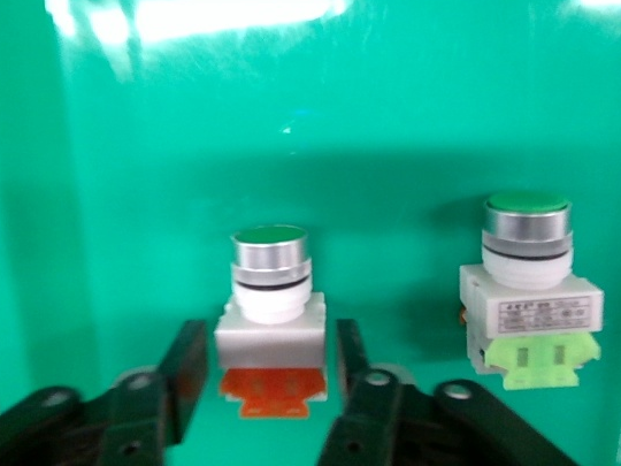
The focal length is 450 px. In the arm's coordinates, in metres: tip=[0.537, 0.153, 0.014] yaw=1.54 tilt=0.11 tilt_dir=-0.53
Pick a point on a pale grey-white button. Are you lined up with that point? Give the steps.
Pale grey-white button: at (270, 311)
Going straight down, the gripper lands at: (271, 363)
Error right in the picture ≈ 0.002 m
Error up in the picture ≈ 0.024 m
Picture right, in the arm's axes = (cos(yaw), sin(yaw)) = (cos(1.54), sin(1.54)) = (0.031, 1.000)
Picture up, in the arm's axes = (-sin(yaw), cos(yaw)) = (-1.000, 0.031)
Move = error right * picture right + error up * picture up = 0.002 * (0.031, 1.000) + 0.024 * (-1.000, 0.031) = (-0.024, 0.003) m
Target = tip + move = (0.537, 0.153) + (-0.024, 0.003) = (0.513, 0.156) m
Distance to move = sqrt((-0.024)^2 + 0.003^2) = 0.024 m
Lined up (within 0.02 m)? 0.024 >= 0.02, so no
